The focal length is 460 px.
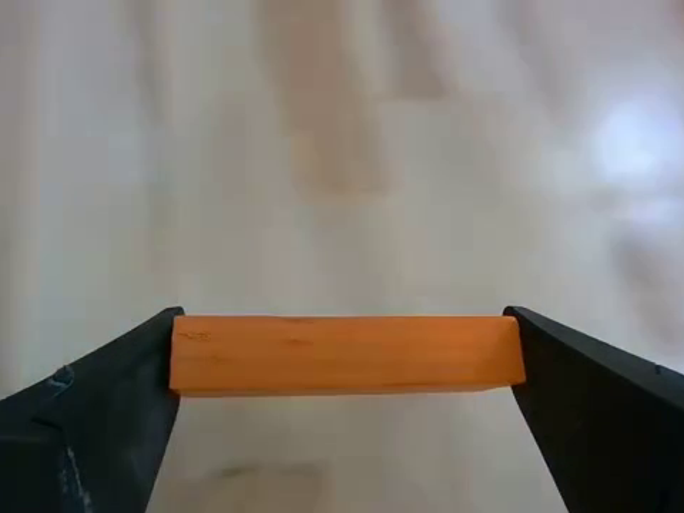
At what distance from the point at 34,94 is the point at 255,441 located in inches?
5.53

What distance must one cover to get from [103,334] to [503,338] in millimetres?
108

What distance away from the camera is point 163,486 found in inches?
4.72

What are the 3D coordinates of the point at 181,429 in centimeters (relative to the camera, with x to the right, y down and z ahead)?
(-4.5, 4.8, 12.7)

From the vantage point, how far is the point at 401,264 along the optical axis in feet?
0.55

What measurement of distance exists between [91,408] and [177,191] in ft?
0.34

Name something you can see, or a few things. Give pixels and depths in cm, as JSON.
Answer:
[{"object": "orange bar block", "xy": [345, 354], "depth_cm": 8.9}]

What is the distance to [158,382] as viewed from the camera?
8.4cm

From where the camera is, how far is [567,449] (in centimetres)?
8.7

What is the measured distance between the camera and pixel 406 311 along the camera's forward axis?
16.0cm

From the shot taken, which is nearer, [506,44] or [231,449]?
[231,449]

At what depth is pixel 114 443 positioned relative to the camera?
69 millimetres

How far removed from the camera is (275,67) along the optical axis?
7.44 inches

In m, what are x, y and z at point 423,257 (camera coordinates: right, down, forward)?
(0.029, 0.000, 0.170)

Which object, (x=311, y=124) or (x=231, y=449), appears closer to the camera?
(x=231, y=449)

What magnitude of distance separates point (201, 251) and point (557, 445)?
11.1cm

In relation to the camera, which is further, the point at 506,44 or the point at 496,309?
the point at 506,44

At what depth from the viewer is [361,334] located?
91mm
